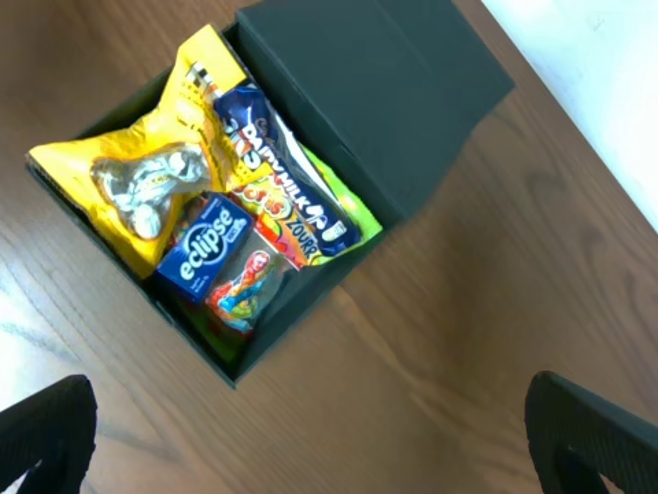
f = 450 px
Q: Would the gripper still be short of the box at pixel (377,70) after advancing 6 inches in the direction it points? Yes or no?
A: Yes
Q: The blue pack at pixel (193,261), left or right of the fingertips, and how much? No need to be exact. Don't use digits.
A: Left by three inches
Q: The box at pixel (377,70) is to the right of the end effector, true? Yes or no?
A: Yes
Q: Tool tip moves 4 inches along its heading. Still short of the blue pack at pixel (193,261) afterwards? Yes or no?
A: Yes
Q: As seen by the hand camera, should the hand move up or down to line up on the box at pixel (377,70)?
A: Up
